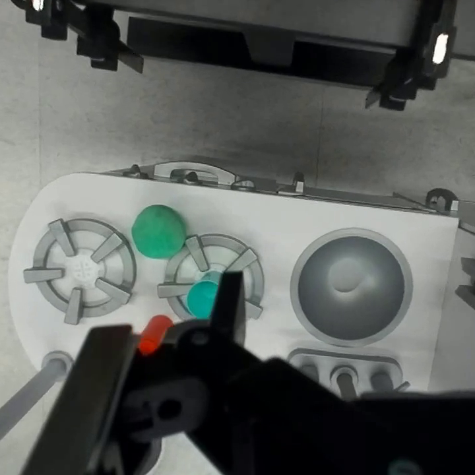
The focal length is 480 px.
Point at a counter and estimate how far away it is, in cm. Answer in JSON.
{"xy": [279, 244], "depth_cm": 64.1}
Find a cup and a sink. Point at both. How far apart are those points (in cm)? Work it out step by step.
Cup: pixel (202, 299), depth: about 58.1 cm
Sink: pixel (349, 306), depth: about 66.7 cm
Difference across the image: about 18.9 cm
Depth difference = 66.7 - 58.1 = 8.6 cm
Straight-line distance = sqrt(difference across the image^2 + depth difference^2) = sqrt(18.9^2 + 8.6^2) = 20.8 cm
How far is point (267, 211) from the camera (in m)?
0.632
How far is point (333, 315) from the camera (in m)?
0.664
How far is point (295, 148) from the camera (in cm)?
103.4
